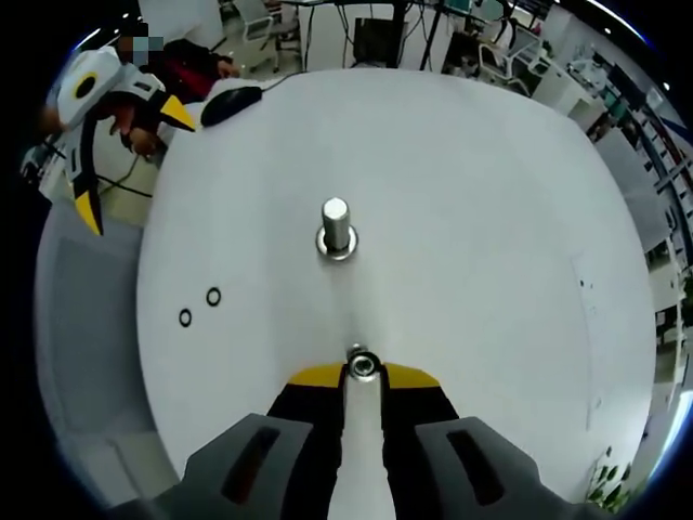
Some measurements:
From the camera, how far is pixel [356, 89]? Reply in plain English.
Somewhere near 29.1 cm.

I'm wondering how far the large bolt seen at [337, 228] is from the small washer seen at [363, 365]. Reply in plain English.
They're about 8.9 cm apart.

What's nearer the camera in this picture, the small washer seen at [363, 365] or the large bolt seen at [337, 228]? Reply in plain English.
The small washer is nearer the lens.

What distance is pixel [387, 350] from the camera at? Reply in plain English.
18.2 cm or so.

